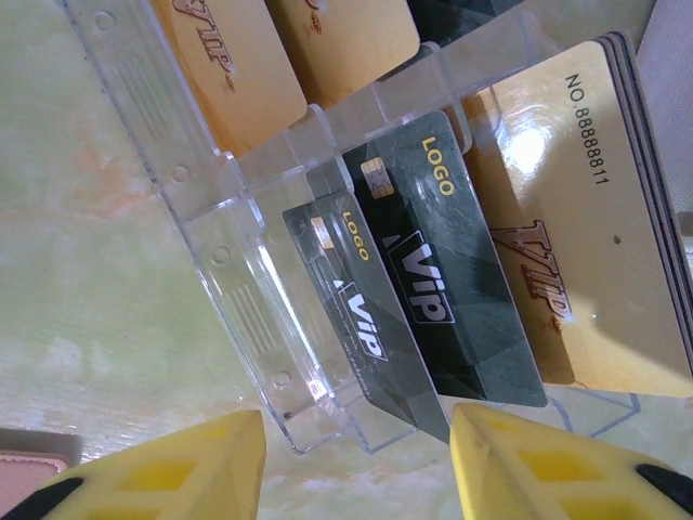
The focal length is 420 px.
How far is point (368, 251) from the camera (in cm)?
12.2
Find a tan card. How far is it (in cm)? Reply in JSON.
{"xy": [224, 42], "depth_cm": 11.9}
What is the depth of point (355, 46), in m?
0.10
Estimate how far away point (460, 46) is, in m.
0.10
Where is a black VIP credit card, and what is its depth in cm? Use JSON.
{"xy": [328, 228], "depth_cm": 13.4}
